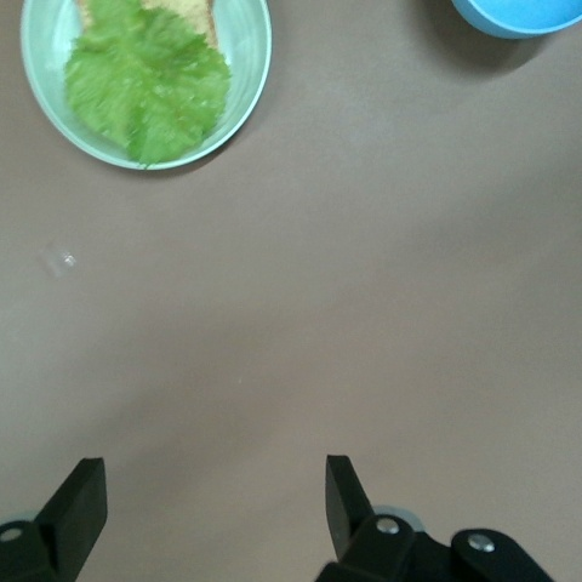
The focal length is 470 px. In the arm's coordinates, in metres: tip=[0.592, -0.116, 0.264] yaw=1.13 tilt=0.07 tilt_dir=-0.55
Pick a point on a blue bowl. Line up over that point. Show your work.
Blue bowl: at (505, 18)
Spot straight below the gripper: (237, 317)
Error right in the image ~ 0.223 m
Error up in the image ~ 0.246 m
Image right, in the arm's axes = (cos(yaw), sin(yaw)) = (cos(1.13), sin(1.13)) = (0.427, 0.904)
Image up, in the arm's axes = (-sin(yaw), cos(yaw)) = (-0.904, 0.427)
Move = error right * image right + error up * image up = 0.223 * (0.427, 0.904) + 0.246 * (-0.904, 0.427) = (-0.127, 0.307) m
Target = tip + move = (0.592, -0.116) + (-0.127, 0.307) = (0.465, 0.191) m
Length of the move = sqrt((-0.127)**2 + 0.307**2) = 0.332 m
Lined up before moving (within 0.02 m)? 0.332 >= 0.02, so no
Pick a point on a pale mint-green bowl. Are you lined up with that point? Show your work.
Pale mint-green bowl: at (50, 21)
Spot straight below the gripper: (237, 317)
Error right in the image ~ -0.147 m
Error up in the image ~ 0.253 m
Image right, in the arm's axes = (cos(yaw), sin(yaw)) = (cos(1.13), sin(1.13)) = (0.427, 0.904)
Image up, in the arm's axes = (-sin(yaw), cos(yaw)) = (-0.904, 0.427)
Move = error right * image right + error up * image up = -0.147 * (0.427, 0.904) + 0.253 * (-0.904, 0.427) = (-0.291, -0.025) m
Target = tip + move = (0.592, -0.116) + (-0.291, -0.025) = (0.301, -0.141) m
Length of the move = sqrt((-0.291)**2 + (-0.025)**2) = 0.292 m
Lined up (within 0.02 m)? 0.292 >= 0.02, so no
